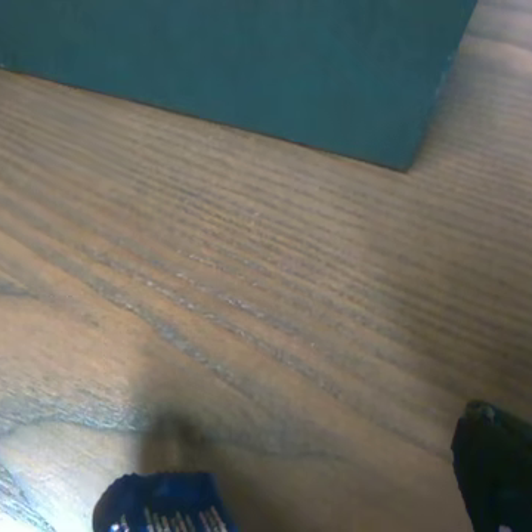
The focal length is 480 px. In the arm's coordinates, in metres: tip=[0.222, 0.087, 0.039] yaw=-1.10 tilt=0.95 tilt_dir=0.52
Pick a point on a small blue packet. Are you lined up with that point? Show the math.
Small blue packet: pixel (172, 507)
Going straight down, the gripper lands at: (230, 470)
Gap right in the picture ≈ -0.014 m
Gap up in the picture ≈ -0.011 m
Picture right, in the arm's axes = (cos(yaw), sin(yaw)) = (cos(-1.10), sin(-1.10)) = (0.454, -0.891)
Picture up, in the arm's axes = (-sin(yaw), cos(yaw)) = (0.891, 0.454)
Move = gap right × picture right + gap up × picture up = -0.014 × (0.454, -0.891) + (-0.011) × (0.891, 0.454) = (-0.016, 0.007) m
Target = tip + move = (0.222, 0.087) + (-0.016, 0.007) = (0.206, 0.094) m
Length of the move = √((-0.016)² + 0.007²) = 0.017 m
Lined up (within 0.02 m)? 0.017 < 0.02, so yes
